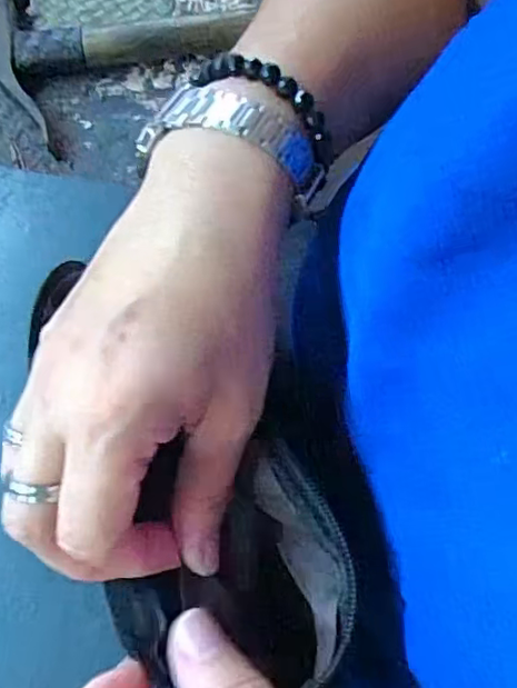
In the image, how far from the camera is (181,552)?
224 mm

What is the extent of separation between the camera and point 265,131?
0.217 metres

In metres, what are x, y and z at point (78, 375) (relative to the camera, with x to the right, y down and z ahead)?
(-0.051, 0.009, 0.192)

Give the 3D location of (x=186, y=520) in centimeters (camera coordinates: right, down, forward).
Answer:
(-2.4, 5.7, 22.3)

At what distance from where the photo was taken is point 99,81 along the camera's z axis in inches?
17.11

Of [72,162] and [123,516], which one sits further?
[72,162]

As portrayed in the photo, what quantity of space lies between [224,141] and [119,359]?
7.9 cm

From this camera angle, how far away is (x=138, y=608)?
0.231 metres

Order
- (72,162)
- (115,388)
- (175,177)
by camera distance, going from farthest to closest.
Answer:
(72,162)
(175,177)
(115,388)

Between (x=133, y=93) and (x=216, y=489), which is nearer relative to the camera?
(x=216, y=489)

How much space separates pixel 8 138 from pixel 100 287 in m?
0.267

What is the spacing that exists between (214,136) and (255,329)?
6.5cm

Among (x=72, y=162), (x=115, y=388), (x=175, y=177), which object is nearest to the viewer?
(x=115, y=388)

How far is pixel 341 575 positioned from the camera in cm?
21.7

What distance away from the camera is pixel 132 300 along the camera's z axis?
0.643 ft

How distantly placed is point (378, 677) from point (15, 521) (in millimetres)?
131

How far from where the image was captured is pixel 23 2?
449 mm

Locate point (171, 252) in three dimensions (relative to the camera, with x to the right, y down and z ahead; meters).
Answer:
(-0.026, -0.027, 0.201)

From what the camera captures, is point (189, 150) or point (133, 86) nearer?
point (189, 150)

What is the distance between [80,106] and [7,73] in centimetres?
5.0

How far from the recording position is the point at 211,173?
0.210 meters

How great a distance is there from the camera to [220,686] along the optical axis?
0.186 meters

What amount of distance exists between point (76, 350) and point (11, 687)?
188 millimetres
